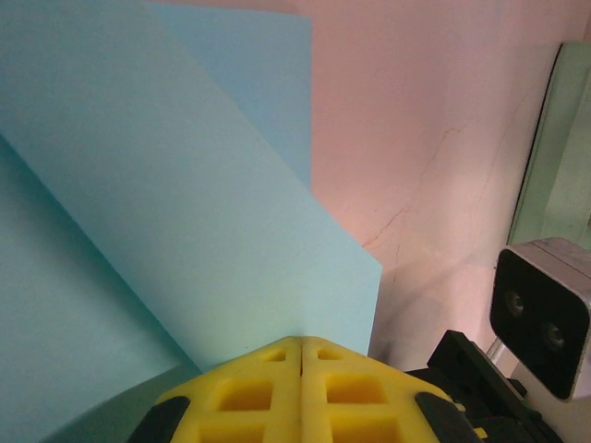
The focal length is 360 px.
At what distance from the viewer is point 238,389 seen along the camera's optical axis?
72mm

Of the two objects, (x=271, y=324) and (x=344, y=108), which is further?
(x=344, y=108)

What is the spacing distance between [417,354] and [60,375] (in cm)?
22.2

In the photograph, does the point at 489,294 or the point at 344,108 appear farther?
the point at 489,294

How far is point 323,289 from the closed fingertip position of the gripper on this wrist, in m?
0.020

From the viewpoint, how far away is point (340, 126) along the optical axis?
0.372ft

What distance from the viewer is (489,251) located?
33.4 cm

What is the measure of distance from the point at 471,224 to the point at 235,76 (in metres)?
0.233

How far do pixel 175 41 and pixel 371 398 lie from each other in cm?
7.7

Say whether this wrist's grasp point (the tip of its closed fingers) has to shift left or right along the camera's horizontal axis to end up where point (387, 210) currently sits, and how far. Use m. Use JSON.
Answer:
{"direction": "right", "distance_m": 0.037}

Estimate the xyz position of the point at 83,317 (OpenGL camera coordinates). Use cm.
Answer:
(-4.0, -1.8, -6.7)

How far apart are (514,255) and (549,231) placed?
0.277 meters

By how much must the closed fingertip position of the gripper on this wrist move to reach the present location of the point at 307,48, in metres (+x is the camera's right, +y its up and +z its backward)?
(0.002, 0.080, -0.001)

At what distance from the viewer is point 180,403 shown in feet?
0.203

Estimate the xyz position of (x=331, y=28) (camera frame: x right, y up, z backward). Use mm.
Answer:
(10, 53, -99)

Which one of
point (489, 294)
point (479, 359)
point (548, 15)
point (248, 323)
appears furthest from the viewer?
point (489, 294)

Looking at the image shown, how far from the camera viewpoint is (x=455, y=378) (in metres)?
0.167

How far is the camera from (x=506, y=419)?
137mm

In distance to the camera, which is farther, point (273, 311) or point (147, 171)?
point (273, 311)

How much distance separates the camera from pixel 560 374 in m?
0.124

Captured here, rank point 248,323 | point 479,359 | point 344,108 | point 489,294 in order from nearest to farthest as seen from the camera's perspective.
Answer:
point 248,323 < point 344,108 < point 479,359 < point 489,294

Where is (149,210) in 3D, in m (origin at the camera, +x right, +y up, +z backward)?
(-0.026, 0.002, -0.064)

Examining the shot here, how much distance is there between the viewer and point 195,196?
7.0 cm

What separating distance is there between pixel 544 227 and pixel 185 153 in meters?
0.398

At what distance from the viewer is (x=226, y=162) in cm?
7.4

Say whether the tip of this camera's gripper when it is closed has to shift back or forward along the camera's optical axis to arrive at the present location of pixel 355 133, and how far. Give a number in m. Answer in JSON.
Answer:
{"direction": "forward", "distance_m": 0.027}

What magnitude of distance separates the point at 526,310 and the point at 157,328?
13.1cm
